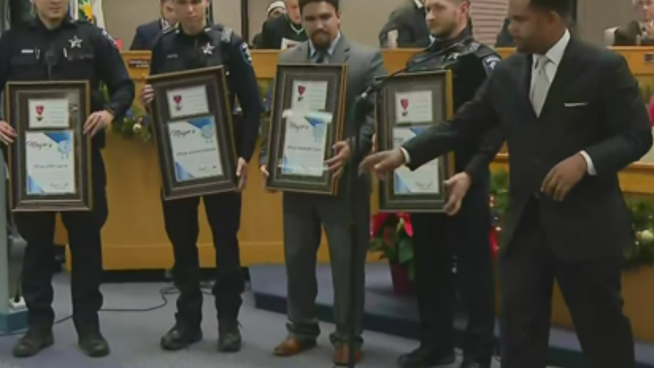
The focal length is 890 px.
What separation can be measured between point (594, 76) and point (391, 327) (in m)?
1.90

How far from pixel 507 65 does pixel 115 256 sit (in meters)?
3.03

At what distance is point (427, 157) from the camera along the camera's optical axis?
9.94 feet

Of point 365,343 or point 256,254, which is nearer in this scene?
point 365,343

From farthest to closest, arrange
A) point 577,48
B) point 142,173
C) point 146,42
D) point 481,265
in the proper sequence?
point 146,42 → point 142,173 → point 481,265 → point 577,48

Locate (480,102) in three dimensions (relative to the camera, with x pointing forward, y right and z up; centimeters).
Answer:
(304, 52, 28)

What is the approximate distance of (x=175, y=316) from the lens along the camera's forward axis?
14.0ft

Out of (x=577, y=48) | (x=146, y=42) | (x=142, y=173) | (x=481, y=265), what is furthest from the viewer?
(x=146, y=42)

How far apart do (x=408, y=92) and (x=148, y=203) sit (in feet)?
7.11

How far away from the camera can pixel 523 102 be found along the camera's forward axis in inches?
111

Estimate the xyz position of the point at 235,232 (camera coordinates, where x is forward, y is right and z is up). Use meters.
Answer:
(3.97, -0.41, -0.22)

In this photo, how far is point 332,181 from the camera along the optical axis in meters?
3.65

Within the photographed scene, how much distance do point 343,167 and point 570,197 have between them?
1.04 meters

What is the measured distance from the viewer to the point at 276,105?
12.3ft

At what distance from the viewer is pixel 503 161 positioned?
13.4ft

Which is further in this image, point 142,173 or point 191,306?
point 142,173

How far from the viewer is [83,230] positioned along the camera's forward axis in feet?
12.7

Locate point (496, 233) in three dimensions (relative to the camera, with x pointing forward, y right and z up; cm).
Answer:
(407, 76, -22)

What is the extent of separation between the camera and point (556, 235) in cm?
276

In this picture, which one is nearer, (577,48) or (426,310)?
(577,48)

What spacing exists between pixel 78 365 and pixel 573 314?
81.9 inches

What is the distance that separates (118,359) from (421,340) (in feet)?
4.34

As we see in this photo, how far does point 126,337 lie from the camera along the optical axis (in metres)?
4.18
